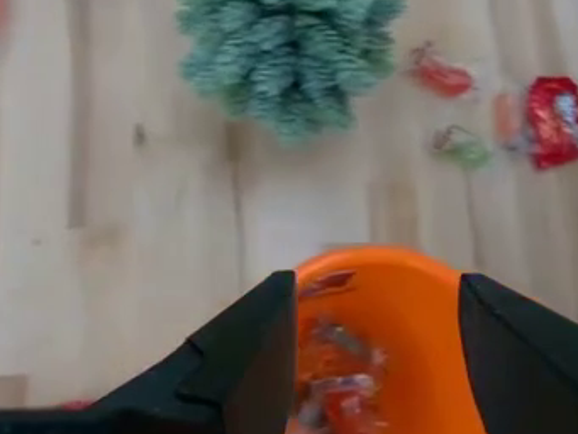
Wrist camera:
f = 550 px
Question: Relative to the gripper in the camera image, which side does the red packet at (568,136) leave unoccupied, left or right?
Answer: left

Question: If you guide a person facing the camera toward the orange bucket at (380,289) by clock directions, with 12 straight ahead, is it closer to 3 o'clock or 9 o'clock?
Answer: 9 o'clock

